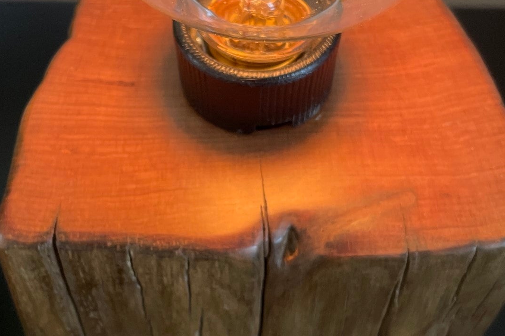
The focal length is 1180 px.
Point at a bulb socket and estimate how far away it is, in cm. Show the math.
Position in the image: (255, 85)
Opposite edges: (181, 81), (330, 89)
Apparent span = sqrt((330 - 181)**2 + (89 - 81)**2) = 149 px
Real span ~ 3.6 cm
Depth = focal length * real span / apparent span = 1180 * 3.6 / 149 = 28.5 cm
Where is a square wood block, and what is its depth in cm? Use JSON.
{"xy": [262, 255], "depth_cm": 27.1}
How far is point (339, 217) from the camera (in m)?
0.27
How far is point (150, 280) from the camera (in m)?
0.28
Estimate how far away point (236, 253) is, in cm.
26.8
